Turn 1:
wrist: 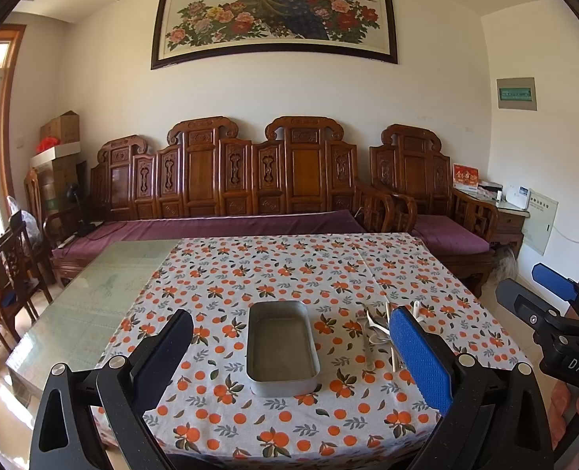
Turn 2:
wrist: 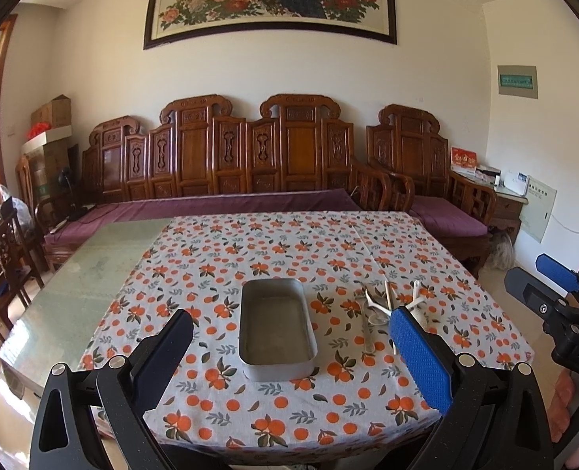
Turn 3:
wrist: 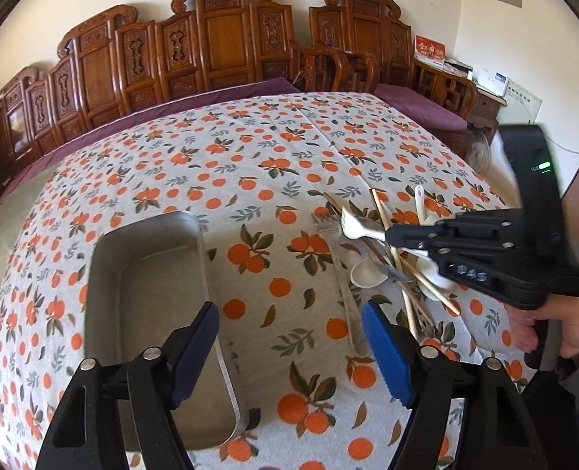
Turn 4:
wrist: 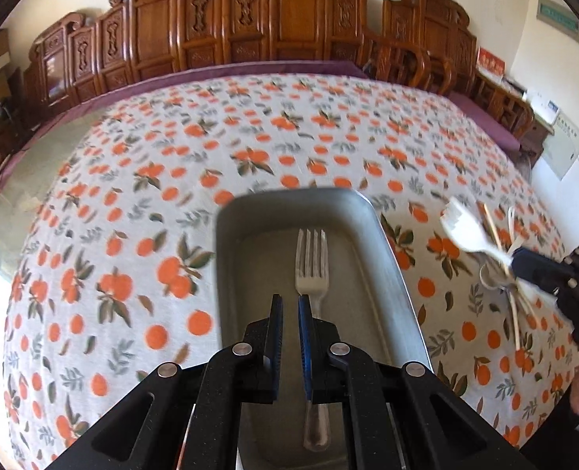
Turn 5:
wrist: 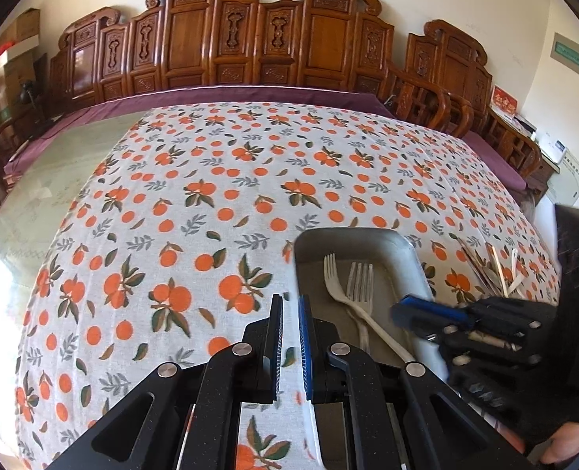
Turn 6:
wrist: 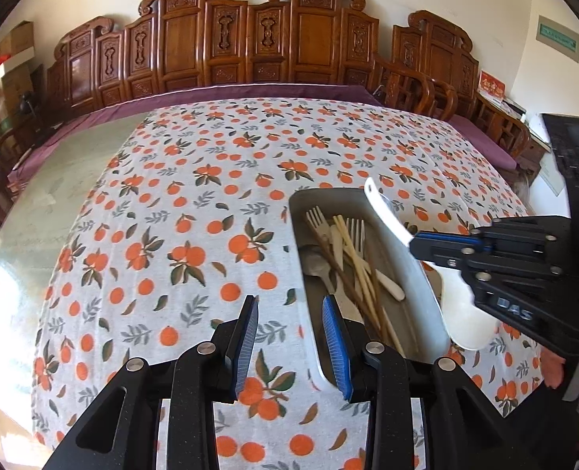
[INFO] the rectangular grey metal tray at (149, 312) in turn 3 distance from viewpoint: 20.5 cm
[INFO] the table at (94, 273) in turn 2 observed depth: 56.2 cm
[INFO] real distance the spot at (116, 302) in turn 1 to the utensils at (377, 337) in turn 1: 70.2 cm
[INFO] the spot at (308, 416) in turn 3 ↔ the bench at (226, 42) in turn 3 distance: 138.0 cm
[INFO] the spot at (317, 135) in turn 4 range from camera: 33.7 cm
